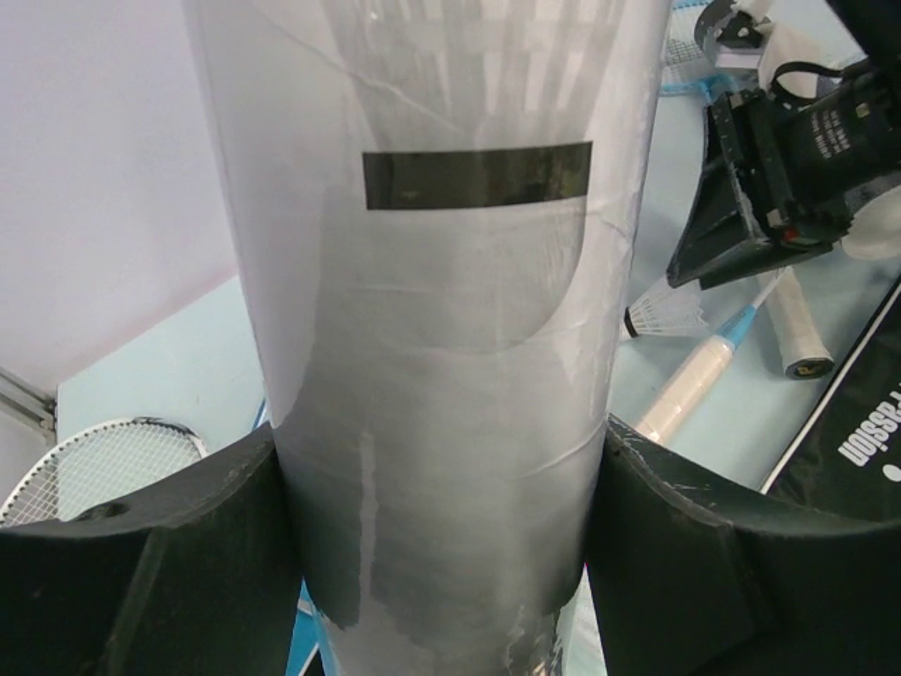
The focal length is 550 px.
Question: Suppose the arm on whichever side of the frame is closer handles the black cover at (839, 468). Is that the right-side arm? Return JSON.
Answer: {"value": "yes"}

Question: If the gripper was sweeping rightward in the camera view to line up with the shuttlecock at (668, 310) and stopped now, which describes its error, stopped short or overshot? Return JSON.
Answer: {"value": "stopped short"}

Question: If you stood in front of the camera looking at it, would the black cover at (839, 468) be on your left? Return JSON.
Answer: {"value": "yes"}

